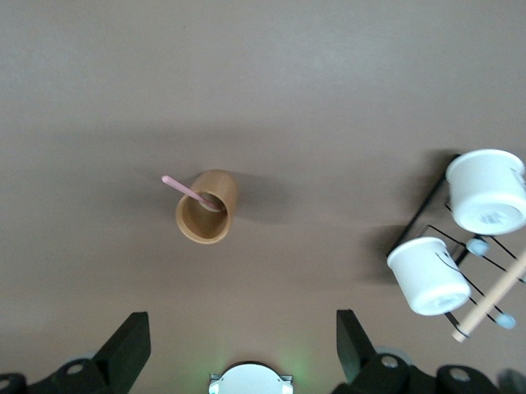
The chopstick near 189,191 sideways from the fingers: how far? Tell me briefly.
Around 8.5 cm left.
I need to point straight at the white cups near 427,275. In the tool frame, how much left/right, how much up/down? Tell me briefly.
Shift 24.7 cm right and 8.4 cm down.
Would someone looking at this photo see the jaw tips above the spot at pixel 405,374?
Yes.
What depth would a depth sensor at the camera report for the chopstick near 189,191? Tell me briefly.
It's about 41.6 cm away.
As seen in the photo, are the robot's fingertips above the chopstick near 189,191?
No.
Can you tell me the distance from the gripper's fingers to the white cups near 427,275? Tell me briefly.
roughly 38.3 cm
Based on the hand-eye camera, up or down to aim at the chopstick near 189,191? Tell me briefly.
Move up in the image.
